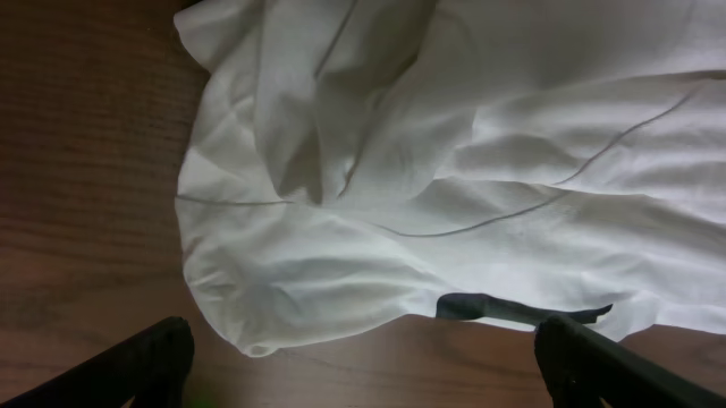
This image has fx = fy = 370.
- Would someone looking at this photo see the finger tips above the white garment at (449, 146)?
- No.
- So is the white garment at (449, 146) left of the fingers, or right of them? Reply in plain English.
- Compared with the jaws, the white garment at (449, 146) is off to the right.
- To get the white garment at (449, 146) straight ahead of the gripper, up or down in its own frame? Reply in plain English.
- To aim directly at the white garment at (449, 146), the end effector must shift, in its own frame, up.
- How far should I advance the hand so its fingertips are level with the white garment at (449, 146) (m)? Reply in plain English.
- The along-axis distance from the fingertips to the white garment at (449, 146) works out to 0.010 m.
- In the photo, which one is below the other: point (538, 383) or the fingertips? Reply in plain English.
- In the photo, point (538, 383) is below the fingertips.
